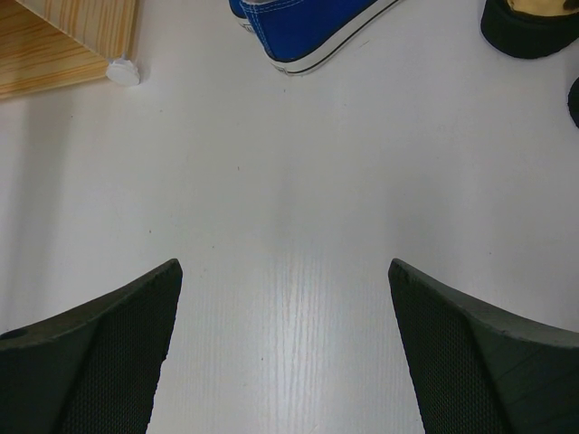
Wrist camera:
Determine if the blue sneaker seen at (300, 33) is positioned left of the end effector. nope
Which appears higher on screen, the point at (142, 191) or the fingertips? the point at (142, 191)
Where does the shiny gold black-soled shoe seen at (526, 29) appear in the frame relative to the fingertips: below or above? above
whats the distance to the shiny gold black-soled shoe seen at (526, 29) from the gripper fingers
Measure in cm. 24.4 cm
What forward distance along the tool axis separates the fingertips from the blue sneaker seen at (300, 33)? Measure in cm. 23.4 cm
